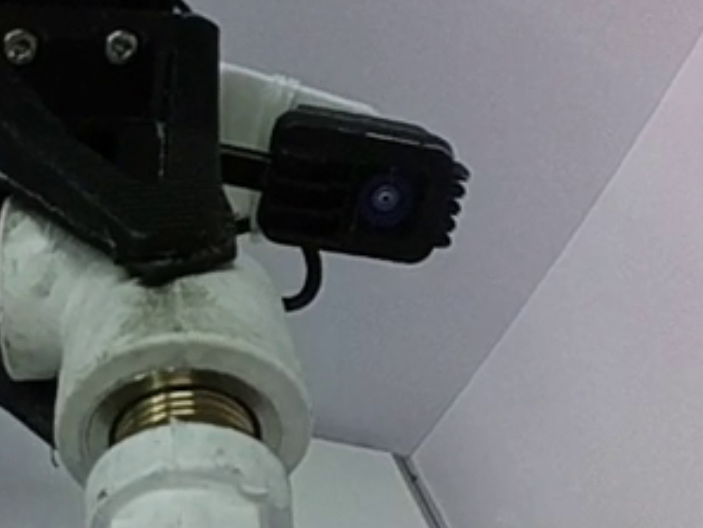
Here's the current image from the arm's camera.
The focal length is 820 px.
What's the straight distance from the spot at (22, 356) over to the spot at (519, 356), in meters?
~0.813 m
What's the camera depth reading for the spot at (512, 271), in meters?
~0.885 m
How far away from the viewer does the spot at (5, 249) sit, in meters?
~0.124 m
